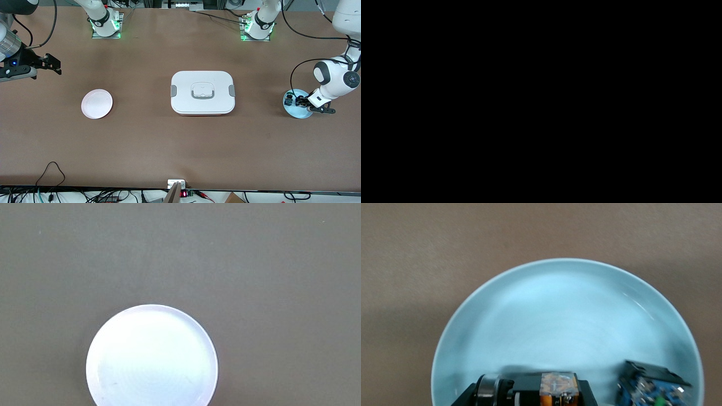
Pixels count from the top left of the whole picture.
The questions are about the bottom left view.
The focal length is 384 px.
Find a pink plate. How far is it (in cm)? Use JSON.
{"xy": [150, 369], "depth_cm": 55.5}
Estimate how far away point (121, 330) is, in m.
0.544
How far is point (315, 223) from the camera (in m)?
0.537
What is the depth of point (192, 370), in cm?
55.6
